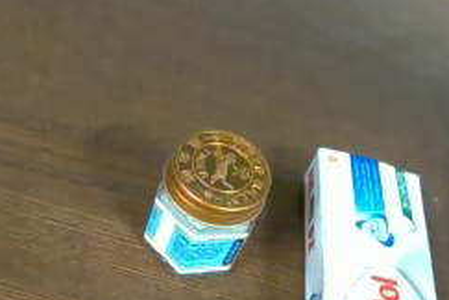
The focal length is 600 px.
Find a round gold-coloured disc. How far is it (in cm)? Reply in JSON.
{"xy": [218, 169], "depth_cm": 22.5}
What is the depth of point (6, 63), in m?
0.313
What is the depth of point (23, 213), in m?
0.256
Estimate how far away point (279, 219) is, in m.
0.283
